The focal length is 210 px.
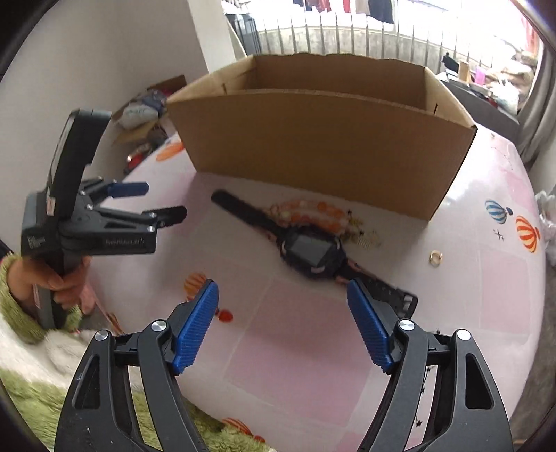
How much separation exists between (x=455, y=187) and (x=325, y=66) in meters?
0.282

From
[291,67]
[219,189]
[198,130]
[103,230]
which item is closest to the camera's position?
[103,230]

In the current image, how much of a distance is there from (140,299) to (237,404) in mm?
148

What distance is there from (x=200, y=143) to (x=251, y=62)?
201 millimetres

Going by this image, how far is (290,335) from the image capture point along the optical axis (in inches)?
6.05

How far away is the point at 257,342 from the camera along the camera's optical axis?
0.153 meters

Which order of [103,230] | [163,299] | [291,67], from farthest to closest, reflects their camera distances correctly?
1. [291,67]
2. [163,299]
3. [103,230]

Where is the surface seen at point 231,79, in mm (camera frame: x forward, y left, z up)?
(261, 80, 227)

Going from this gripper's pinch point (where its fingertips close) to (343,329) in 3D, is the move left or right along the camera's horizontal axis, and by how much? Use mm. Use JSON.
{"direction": "right", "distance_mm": 45}

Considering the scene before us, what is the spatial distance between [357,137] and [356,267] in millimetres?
112

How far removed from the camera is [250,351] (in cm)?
14.9

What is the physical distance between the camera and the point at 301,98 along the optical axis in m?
0.149

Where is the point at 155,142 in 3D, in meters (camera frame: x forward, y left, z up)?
(0.893, 0.663, 0.439)

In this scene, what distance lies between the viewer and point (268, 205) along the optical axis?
0.769 feet

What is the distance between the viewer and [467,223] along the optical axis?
18.3 cm

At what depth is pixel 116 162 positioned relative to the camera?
96.1 cm

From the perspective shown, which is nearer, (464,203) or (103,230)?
(103,230)

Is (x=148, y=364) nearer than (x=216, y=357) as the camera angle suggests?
Yes

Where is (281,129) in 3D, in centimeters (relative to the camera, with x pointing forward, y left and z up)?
(18.3, 0.2, 9.1)

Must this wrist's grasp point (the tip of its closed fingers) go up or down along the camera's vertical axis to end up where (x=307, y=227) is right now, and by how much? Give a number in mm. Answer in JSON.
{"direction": "up", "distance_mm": 37}

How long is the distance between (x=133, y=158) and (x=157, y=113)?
0.857 feet

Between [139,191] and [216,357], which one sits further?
[139,191]

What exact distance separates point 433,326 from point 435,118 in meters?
0.167

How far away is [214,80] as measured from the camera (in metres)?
0.233

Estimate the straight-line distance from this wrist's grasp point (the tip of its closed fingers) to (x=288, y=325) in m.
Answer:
0.051

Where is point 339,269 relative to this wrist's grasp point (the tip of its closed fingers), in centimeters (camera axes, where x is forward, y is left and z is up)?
(4.9, -4.6, 0.1)

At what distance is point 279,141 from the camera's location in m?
0.197
